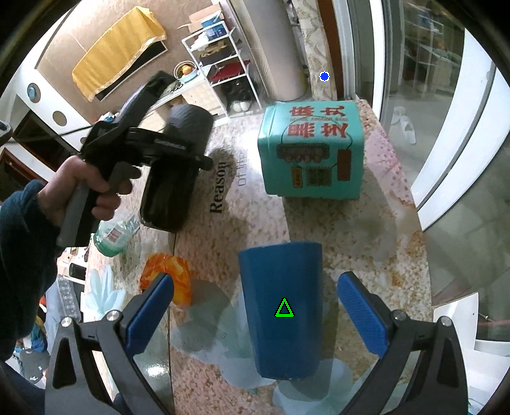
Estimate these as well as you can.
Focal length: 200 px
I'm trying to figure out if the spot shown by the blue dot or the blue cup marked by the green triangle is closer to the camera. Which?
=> blue cup marked by the green triangle
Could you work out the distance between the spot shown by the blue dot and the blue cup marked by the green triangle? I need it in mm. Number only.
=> 1439
